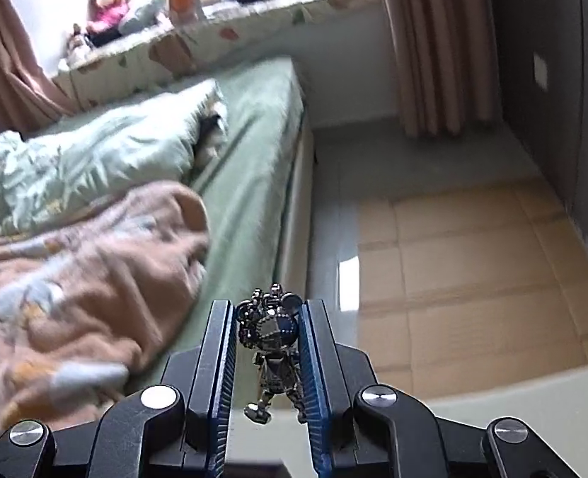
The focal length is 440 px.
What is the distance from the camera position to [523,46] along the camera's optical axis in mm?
1221

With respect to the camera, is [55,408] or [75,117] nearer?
[55,408]

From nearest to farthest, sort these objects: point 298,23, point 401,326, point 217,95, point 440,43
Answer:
point 401,326 → point 217,95 → point 440,43 → point 298,23

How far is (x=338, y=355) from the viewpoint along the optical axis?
9.8 cm

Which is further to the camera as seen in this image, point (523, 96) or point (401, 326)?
point (523, 96)

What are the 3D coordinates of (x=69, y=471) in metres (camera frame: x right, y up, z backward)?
(-0.040, -0.044, -0.064)

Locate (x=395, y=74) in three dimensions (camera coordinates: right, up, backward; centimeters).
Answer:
(39.2, 61.3, -153.1)

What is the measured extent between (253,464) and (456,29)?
153.5 centimetres

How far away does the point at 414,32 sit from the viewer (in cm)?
138.2

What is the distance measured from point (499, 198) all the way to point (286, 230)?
76.2 centimetres

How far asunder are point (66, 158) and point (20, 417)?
77.9cm

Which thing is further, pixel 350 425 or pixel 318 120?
pixel 318 120

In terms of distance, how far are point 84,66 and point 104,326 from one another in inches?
63.78

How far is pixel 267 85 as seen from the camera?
132.7cm

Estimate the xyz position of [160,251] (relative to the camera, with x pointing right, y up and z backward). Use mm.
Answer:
(-206, -20, -652)

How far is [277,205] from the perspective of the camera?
92.4cm

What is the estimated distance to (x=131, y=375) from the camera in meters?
0.535

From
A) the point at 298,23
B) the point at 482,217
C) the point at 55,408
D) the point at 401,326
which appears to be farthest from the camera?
the point at 298,23

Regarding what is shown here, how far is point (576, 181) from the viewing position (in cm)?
106.8

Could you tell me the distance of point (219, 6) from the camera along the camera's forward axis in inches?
68.26

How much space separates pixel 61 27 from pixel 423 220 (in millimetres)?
2024

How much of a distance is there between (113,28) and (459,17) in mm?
1733

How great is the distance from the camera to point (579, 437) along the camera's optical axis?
1.080 feet
